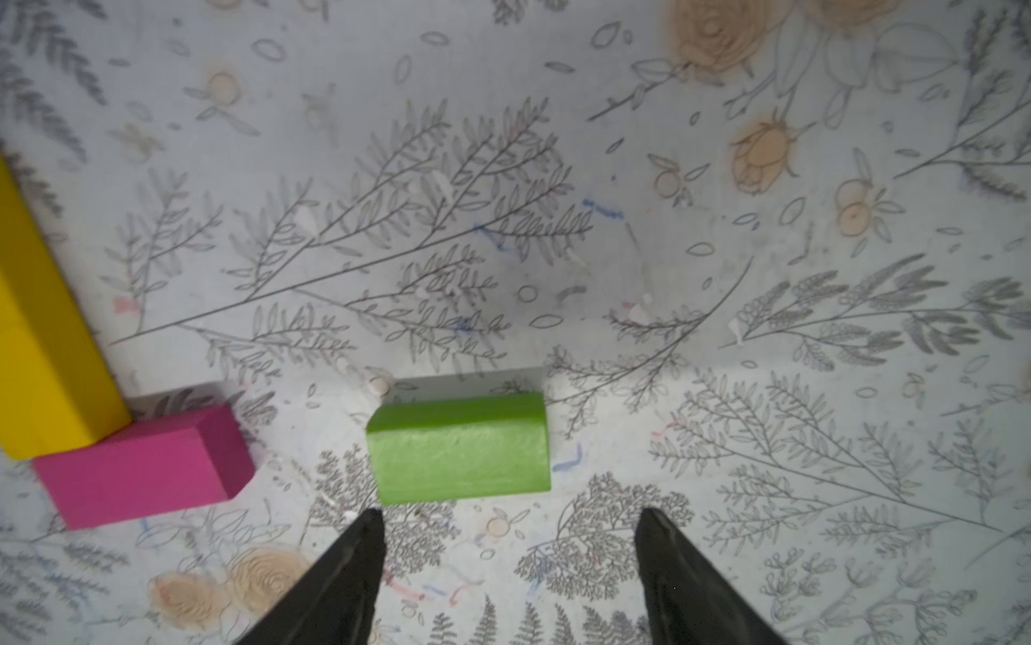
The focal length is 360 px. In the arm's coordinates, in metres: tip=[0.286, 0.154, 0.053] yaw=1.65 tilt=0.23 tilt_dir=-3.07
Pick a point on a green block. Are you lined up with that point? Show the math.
Green block: at (470, 446)
Where the gripper would land: (512, 463)
Gap right in the image ≈ -0.015 m
Gap up in the image ≈ 0.006 m
Image right, in the arm's axes = (cos(yaw), sin(yaw)) = (cos(1.65), sin(1.65)) = (-0.079, 0.997)
Image up, in the arm's axes = (-sin(yaw), cos(yaw)) = (-0.997, -0.079)
Move = gap right × image right + gap up × image up = -0.015 × (-0.079, 0.997) + 0.006 × (-0.997, -0.079) = (-0.005, -0.015) m
Target = tip + move = (0.286, 0.154) + (-0.005, -0.015) = (0.281, 0.139) m
Length of the move = √((-0.005)² + (-0.015)²) = 0.016 m
Lined up (within 0.02 m)? 0.016 < 0.02, so yes
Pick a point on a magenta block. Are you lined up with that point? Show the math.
Magenta block: at (177, 462)
Where the gripper would land: (512, 463)
Gap right in the image ≈ -0.113 m
Gap up in the image ≈ 0.000 m
Image right, in the arm's axes = (cos(yaw), sin(yaw)) = (cos(1.65), sin(1.65)) = (-0.079, 0.997)
Image up, in the arm's axes = (-sin(yaw), cos(yaw)) = (-0.997, -0.079)
Move = gap right × image right + gap up × image up = -0.113 × (-0.079, 0.997) + 0.000 × (-0.997, -0.079) = (0.009, -0.113) m
Target = tip + move = (0.286, 0.154) + (0.009, -0.113) = (0.295, 0.041) m
Length of the move = √(0.009² + (-0.113)²) = 0.113 m
Lined up (within 0.02 m)? 0.113 ≥ 0.02, so no
